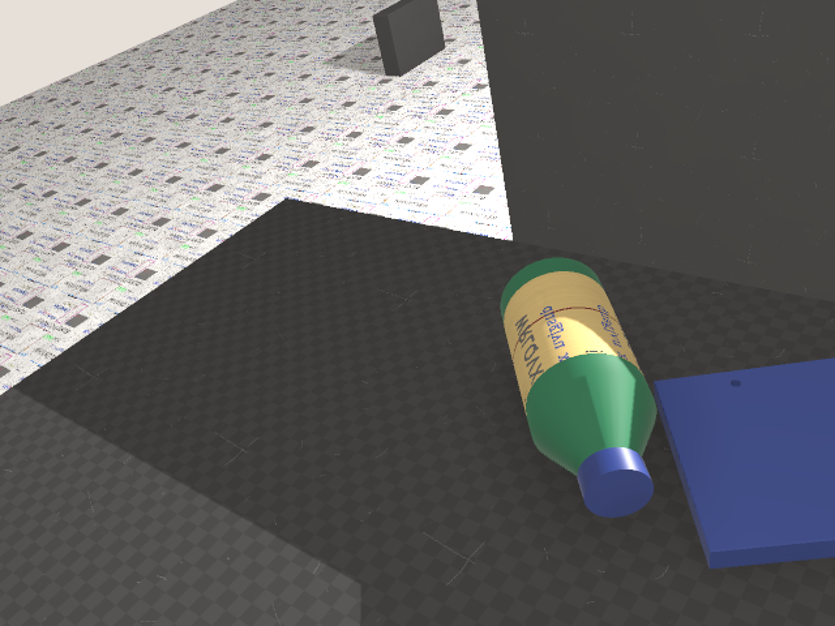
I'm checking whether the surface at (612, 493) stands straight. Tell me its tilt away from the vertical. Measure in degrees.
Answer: Roughly 0 deg.
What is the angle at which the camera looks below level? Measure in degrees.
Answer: Roughly 34 deg.
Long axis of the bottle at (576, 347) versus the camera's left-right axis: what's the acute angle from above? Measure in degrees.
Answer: Roughly 87 deg.
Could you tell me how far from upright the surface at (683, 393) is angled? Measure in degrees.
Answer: Roughly 90 deg.
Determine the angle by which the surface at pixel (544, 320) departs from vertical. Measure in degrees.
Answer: Roughly 68 deg.
